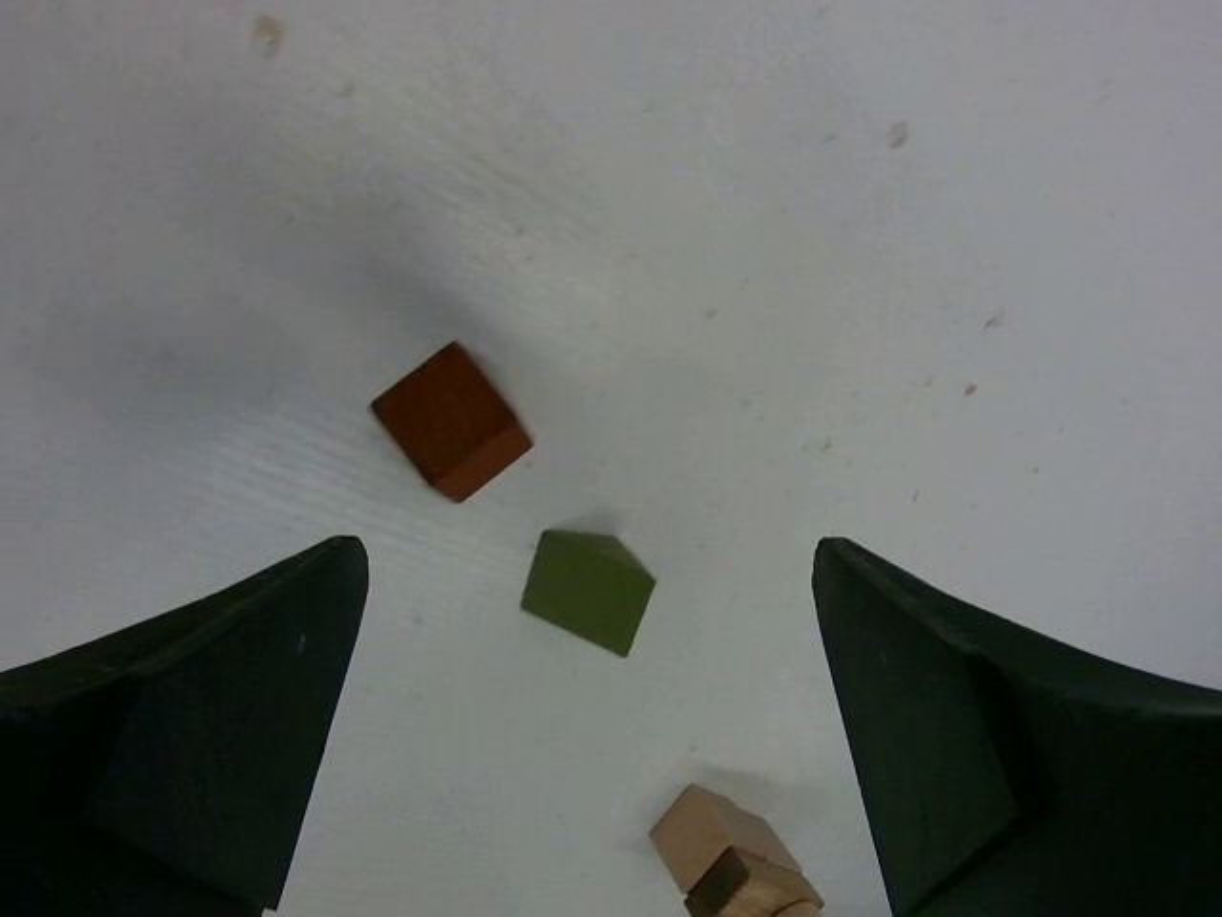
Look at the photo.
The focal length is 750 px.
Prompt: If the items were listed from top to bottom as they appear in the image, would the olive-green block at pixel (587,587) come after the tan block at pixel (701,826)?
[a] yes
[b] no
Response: b

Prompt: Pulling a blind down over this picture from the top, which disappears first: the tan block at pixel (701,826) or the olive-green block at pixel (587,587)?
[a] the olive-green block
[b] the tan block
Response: a

